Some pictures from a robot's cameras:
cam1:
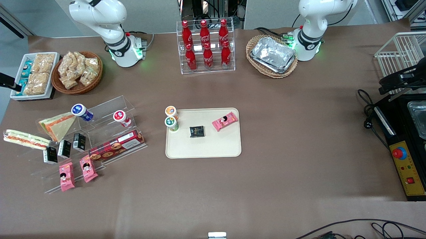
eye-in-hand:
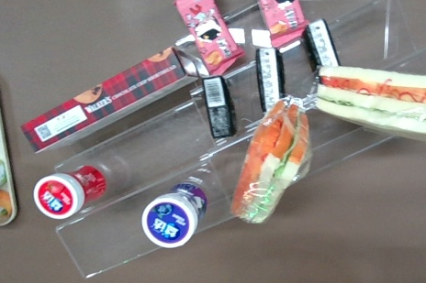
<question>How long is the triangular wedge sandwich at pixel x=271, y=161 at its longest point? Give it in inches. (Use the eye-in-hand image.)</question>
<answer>6 inches</answer>
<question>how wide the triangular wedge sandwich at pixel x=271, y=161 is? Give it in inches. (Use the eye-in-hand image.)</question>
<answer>2 inches</answer>
